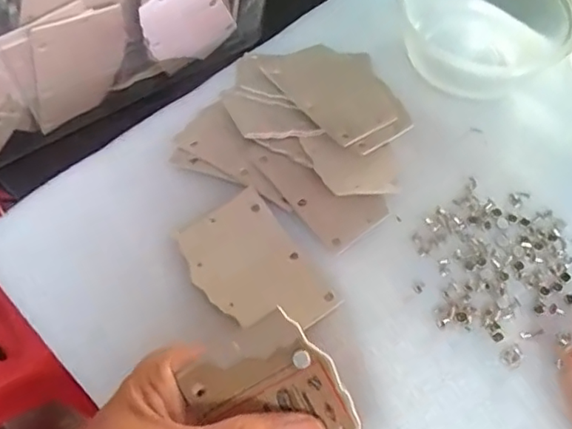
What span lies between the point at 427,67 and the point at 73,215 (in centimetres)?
23.9

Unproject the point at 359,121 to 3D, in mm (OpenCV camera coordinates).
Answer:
(43, -54, 322)

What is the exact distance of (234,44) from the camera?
1.306ft

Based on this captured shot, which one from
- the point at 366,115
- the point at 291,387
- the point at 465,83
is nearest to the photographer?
the point at 291,387

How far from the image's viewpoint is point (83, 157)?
34.5cm

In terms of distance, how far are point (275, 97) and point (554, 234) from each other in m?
0.183

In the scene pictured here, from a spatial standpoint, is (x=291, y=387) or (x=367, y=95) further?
(x=367, y=95)

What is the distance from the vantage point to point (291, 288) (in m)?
0.292

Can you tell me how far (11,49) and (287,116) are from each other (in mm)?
149

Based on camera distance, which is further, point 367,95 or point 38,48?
point 367,95

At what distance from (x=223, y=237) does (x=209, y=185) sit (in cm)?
3.6

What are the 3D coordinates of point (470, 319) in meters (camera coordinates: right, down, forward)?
(0.096, 0.055, 0.285)

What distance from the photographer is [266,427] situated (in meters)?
0.199

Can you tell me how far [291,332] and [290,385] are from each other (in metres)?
0.020

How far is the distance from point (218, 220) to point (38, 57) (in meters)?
0.126

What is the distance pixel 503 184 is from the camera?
327 millimetres

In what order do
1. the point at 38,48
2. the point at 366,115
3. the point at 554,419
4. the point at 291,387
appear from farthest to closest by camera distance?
the point at 366,115, the point at 38,48, the point at 554,419, the point at 291,387

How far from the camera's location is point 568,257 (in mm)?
302

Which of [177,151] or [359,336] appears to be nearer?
[359,336]

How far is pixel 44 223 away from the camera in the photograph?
317mm

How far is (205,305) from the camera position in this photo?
0.958 ft

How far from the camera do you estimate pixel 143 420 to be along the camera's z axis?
0.670 feet

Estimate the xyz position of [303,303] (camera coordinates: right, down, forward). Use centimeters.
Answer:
(0.9, 4.6, 28.8)
